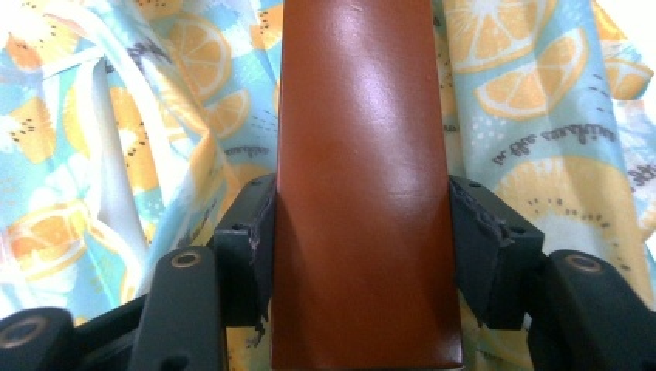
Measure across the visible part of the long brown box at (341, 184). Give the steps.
True span ≈ 4.6 cm
Edge pixels: (279, 184), (446, 184)
Span in the image = 446 - 279 = 167 px
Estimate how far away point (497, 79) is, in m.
0.115
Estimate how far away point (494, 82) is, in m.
0.116
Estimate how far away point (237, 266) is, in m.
0.068
